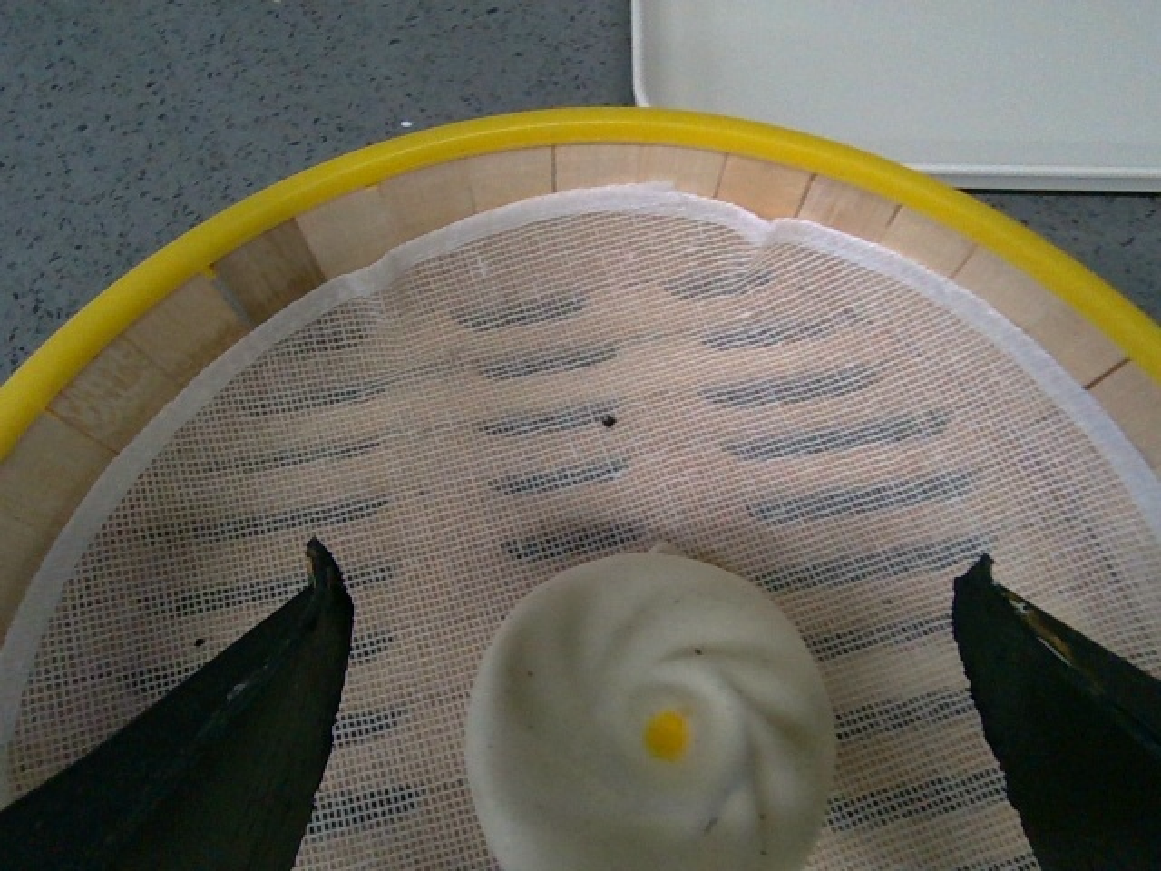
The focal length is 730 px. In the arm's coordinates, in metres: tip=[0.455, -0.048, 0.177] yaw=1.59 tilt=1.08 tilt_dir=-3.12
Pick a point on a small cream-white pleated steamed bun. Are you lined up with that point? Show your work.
Small cream-white pleated steamed bun: pixel (652, 715)
Where the gripper would land, going straight down: (640, 609)
Gap right in the picture ~ 0.002 m
Gap up in the picture ~ -0.015 m
Picture right, in the arm's axes = (cos(yaw), sin(yaw)) = (cos(1.59), sin(1.59)) = (-0.019, 1.000)
Picture up, in the arm's axes = (-sin(yaw), cos(yaw)) = (-1.000, -0.019)
Move = gap right * picture right + gap up * picture up = 0.002 * (-0.019, 1.000) + (-0.015) * (-1.000, -0.019) = (0.015, 0.002) m
New position = tip + move = (0.455, -0.048) + (0.015, 0.002) = (0.470, -0.046) m
Distance to move = sqrt(0.015**2 + 0.002**2) = 0.015 m
Lined up (within 0.02 m)? 0.015 < 0.02, so yes
